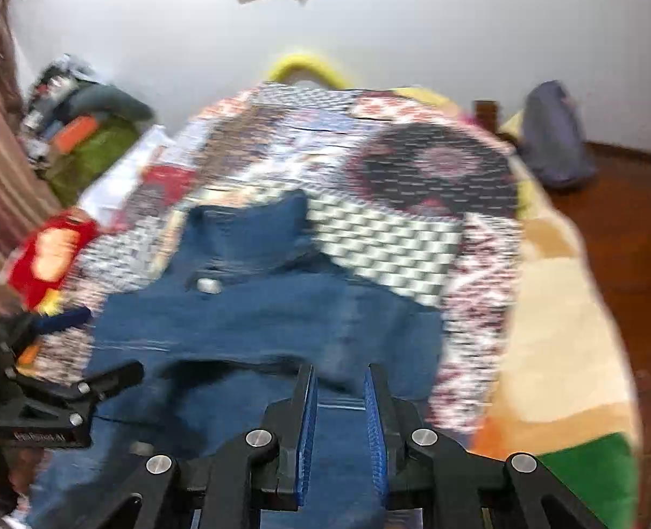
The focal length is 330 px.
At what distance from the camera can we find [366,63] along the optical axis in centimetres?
126.1

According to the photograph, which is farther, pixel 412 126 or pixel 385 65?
pixel 385 65

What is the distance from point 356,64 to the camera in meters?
1.277

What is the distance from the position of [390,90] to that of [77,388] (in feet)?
2.591

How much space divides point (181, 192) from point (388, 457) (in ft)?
2.218

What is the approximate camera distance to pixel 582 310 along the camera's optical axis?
250mm

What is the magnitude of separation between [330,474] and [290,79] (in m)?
1.518

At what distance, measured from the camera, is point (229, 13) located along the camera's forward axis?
1.119 meters

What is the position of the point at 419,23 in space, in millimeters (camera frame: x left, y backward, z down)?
(-371, -1067, -1014)

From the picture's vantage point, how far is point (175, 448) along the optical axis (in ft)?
0.840

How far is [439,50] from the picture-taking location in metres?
1.145

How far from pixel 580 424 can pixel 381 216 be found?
0.321 metres

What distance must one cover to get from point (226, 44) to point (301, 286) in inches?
57.59

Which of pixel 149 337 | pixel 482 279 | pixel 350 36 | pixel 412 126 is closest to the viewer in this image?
pixel 482 279

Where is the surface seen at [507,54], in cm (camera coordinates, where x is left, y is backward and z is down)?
(-77.0, -106.2, -93.7)

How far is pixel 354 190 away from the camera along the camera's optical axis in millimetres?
433

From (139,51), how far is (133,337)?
165.2cm

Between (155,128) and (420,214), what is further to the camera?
(155,128)

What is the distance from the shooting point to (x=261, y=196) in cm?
44.0

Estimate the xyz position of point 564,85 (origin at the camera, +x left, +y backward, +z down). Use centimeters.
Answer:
(-109.2, -107.1, -86.8)

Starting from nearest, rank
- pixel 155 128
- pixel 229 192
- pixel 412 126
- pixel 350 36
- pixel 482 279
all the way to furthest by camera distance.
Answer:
pixel 482 279 → pixel 229 192 → pixel 412 126 → pixel 155 128 → pixel 350 36

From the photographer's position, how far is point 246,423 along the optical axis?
10.35 inches

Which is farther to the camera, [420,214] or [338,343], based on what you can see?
[420,214]
